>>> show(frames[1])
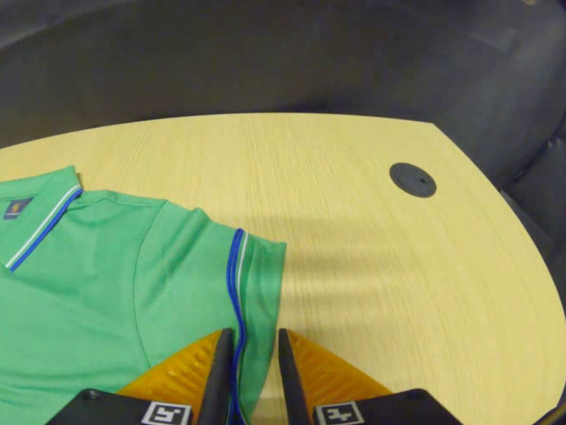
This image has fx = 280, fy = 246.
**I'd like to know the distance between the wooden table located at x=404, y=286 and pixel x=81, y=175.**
31.1 cm.

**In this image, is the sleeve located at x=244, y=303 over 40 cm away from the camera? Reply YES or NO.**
NO.

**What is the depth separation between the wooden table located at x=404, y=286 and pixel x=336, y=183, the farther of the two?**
7.2 cm.

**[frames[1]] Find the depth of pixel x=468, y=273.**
18.4 cm.

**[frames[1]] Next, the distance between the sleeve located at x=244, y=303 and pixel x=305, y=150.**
19.0 cm.

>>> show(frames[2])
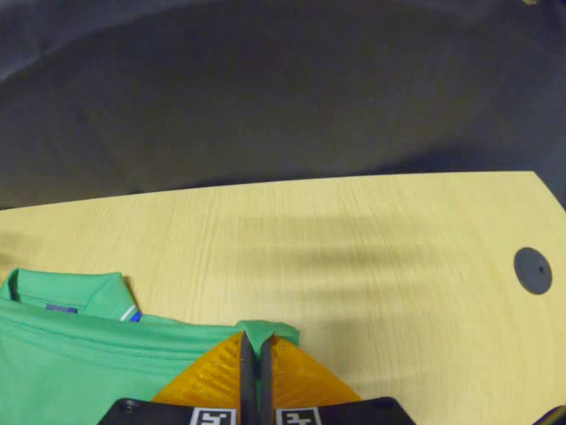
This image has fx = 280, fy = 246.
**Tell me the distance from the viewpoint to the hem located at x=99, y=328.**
13.7 cm.

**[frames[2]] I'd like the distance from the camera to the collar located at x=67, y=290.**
16.0 cm.

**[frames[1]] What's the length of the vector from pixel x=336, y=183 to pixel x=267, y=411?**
21.0 cm.

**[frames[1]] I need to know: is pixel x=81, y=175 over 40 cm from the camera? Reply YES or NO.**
NO.

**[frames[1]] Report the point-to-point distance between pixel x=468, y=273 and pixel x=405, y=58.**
29.5 cm.

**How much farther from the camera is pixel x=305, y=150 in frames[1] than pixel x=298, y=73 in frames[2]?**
11.0 cm.

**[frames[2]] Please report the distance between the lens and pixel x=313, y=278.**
18.1 cm.

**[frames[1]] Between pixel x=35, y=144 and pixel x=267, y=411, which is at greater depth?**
Pixel x=35, y=144.

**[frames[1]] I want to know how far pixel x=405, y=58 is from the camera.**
27.6 cm.

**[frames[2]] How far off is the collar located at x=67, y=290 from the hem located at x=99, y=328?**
5.9 cm.

